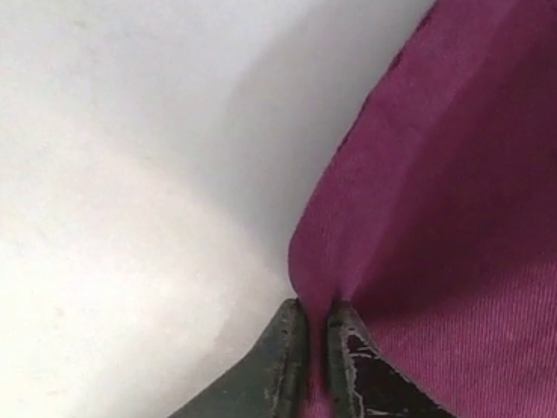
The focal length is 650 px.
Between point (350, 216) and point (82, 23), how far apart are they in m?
0.067

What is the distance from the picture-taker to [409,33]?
129 mm

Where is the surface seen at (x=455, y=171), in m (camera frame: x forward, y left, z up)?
(0.142, -0.039, 0.008)

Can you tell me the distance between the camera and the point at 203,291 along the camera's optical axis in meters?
0.153

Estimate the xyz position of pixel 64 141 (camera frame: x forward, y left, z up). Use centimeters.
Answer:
(13.6, 4.3, 1.4)

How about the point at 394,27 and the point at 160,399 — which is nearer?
the point at 394,27

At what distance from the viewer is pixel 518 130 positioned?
0.138 m

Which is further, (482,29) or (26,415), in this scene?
(26,415)

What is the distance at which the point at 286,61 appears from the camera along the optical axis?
0.432 ft

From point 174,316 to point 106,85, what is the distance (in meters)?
0.056

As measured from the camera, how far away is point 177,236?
14.7cm

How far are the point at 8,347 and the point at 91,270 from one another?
0.096 feet

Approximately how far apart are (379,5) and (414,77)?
0.016 m

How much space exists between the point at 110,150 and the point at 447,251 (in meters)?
0.077

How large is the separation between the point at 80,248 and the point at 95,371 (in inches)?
1.34

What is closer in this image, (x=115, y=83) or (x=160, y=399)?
(x=115, y=83)

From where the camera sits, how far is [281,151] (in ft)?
0.457

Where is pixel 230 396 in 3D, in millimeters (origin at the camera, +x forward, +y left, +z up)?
(89, 7, -26)

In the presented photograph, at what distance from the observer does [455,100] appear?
136 millimetres

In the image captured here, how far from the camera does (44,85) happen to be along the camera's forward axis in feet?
0.430

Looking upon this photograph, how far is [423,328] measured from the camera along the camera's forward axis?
146mm
